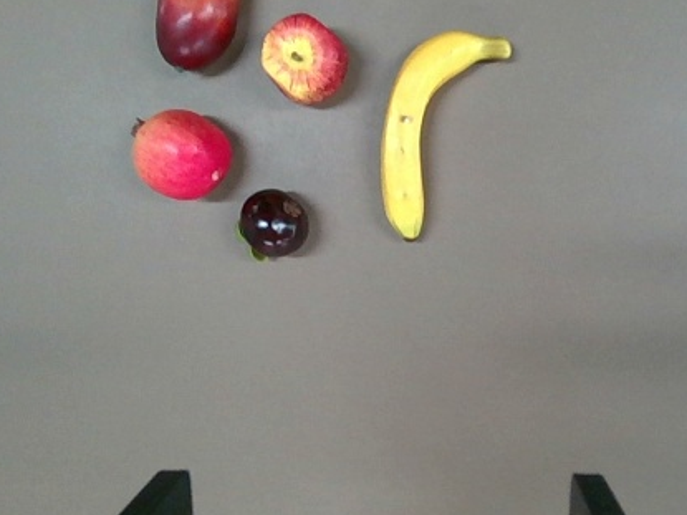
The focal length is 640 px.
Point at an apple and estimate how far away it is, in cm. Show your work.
Position in the image: (303, 60)
Endpoints: (272, 26), (335, 90)
Span in pixels = √((335 - 272)² + (90 - 26)²) = 90 px
True span ≈ 7.0 cm
Distance from the camera = focal length · true span / span in pixels = 640 · 7.0 / 90 = 49.8 cm
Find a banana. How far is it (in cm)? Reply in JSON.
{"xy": [411, 123], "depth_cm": 54.6}
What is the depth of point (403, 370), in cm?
61.6
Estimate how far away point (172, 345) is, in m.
0.622
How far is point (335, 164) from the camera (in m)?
0.592
